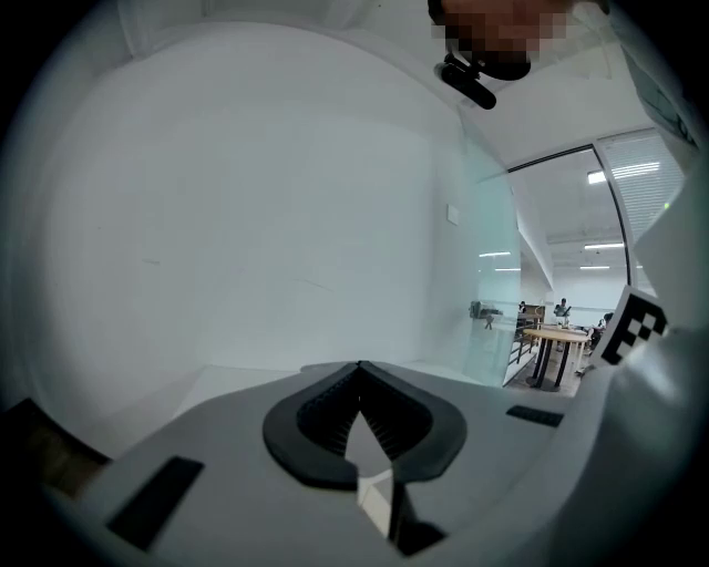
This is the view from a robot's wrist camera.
Camera distance of the surface at (x=377, y=328)? Report lengths in m. Answer: 0.529 m
Depth estimate for the surface at (x=414, y=233), please. Report lengths in m. Answer: 0.591 m
Which is nearer in depth, the surface at (x=255, y=264) or the surface at (x=464, y=253)? Answer: The surface at (x=255, y=264)
From this vantage point, how far off is the surface at (x=475, y=229)? Report lengths in m. Answer: 0.774 m
